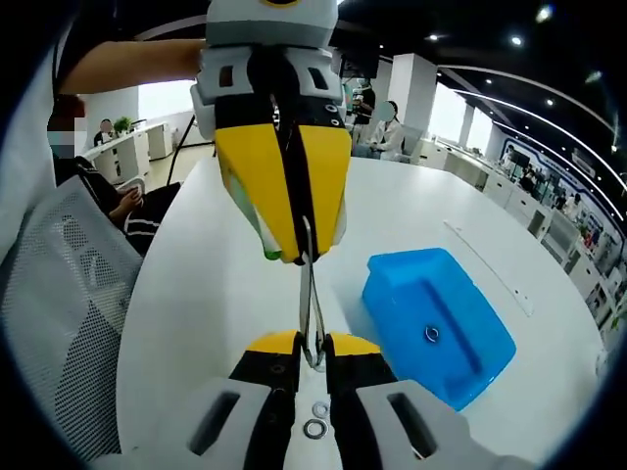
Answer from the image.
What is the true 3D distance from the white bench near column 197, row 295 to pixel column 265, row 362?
6.4 inches
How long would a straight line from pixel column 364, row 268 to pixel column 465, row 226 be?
13.6 inches
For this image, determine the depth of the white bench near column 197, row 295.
7.7 inches
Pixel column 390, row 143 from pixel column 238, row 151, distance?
88.6 inches
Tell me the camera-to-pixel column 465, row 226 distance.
16.2 inches
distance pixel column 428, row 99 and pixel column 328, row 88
181.1 inches
